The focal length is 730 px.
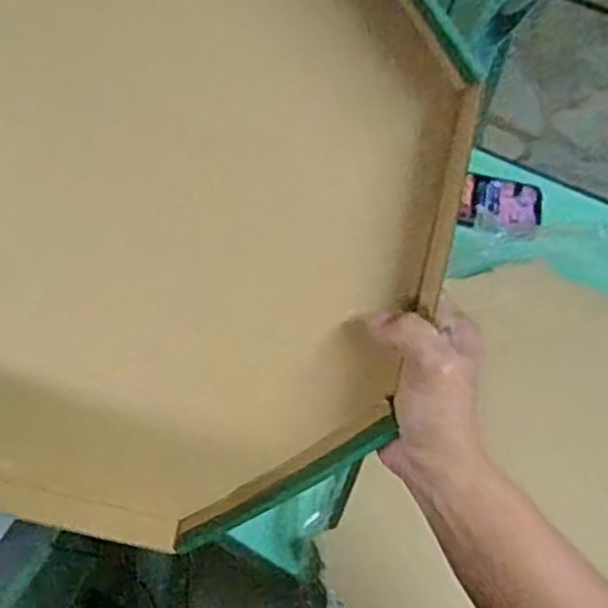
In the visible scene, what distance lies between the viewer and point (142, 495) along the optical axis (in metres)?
0.500

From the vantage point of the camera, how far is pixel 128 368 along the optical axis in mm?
501

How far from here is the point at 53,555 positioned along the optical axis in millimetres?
618

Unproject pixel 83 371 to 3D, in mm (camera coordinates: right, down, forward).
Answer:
(-160, 50, 500)

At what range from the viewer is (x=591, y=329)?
91.6cm

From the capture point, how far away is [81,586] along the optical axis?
0.625 m

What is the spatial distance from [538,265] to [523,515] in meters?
0.515

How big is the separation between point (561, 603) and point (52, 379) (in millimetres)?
339

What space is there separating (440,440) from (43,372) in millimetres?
271

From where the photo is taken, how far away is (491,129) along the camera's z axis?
2146 mm

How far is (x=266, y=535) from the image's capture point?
2.285ft

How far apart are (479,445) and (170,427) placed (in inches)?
7.96

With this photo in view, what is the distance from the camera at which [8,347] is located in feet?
1.604

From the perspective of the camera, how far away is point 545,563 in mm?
412

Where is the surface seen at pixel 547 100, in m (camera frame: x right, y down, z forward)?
(0.589, -0.510, 2.182)

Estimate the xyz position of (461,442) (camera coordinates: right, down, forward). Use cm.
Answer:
(8.0, 7.8, 41.9)
